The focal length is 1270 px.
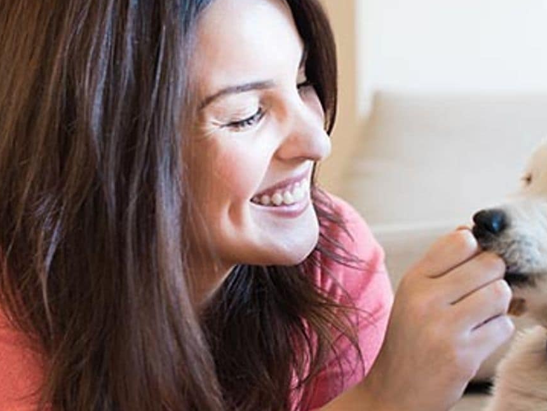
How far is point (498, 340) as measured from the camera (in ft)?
3.17

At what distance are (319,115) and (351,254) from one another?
0.20 metres

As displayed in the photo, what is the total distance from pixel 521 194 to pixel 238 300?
11.4 inches

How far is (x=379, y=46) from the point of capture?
292cm

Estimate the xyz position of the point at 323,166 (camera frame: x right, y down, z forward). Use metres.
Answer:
(0.11, -0.09, 2.93)

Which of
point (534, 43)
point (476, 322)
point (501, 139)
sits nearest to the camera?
point (476, 322)

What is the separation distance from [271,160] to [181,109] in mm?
87

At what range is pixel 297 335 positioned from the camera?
122cm

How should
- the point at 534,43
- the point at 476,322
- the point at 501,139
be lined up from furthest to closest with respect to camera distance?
the point at 534,43
the point at 501,139
the point at 476,322

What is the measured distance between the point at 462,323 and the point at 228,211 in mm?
207

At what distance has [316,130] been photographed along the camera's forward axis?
1.04 meters

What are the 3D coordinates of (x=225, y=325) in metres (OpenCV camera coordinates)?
(-0.05, 0.11, 1.21)

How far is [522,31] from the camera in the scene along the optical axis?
9.39 feet

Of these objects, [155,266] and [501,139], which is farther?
[501,139]

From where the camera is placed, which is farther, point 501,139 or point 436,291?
point 501,139

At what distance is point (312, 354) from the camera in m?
1.20

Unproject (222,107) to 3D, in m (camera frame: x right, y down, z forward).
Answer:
(-0.04, -0.08, 1.02)

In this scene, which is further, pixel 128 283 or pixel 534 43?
pixel 534 43

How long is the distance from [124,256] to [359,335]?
0.33 metres

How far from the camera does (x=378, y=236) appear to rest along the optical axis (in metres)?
1.94

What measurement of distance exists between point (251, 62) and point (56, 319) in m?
0.26

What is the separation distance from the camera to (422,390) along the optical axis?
948 mm

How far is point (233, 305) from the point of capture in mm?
1220
